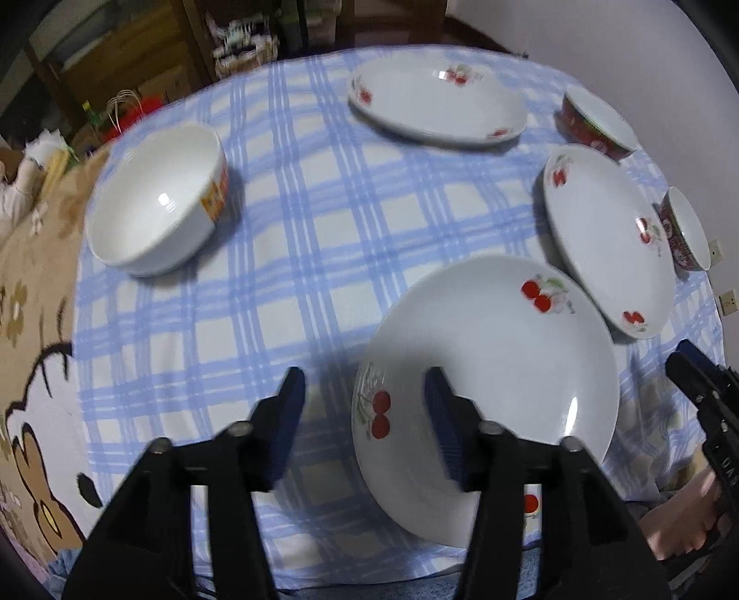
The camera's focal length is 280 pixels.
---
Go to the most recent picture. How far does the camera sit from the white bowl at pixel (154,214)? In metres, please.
0.201
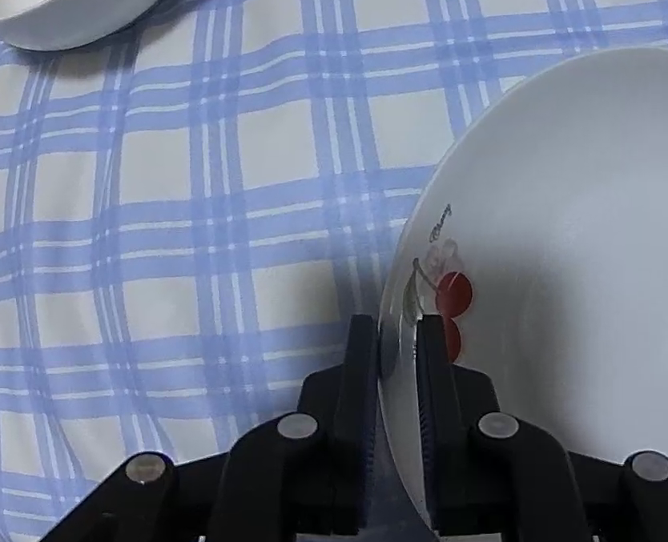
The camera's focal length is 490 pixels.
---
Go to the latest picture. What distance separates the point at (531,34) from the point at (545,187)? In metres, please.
0.071
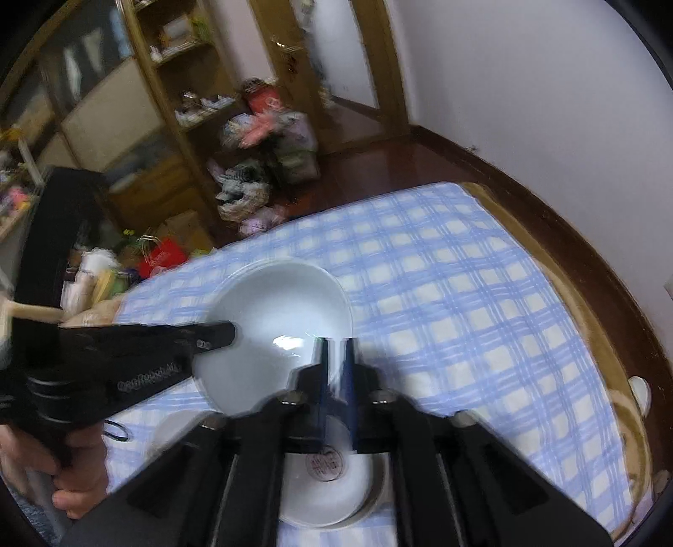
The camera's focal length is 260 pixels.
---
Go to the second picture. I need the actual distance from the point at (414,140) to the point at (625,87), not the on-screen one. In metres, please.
0.076
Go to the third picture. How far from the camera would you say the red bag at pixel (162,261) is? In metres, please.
1.014
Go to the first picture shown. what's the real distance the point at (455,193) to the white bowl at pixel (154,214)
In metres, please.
0.262
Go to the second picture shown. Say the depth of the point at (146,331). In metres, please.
0.174
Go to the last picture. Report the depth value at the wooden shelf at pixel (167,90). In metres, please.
0.887
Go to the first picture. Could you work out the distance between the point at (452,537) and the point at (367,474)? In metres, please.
0.071
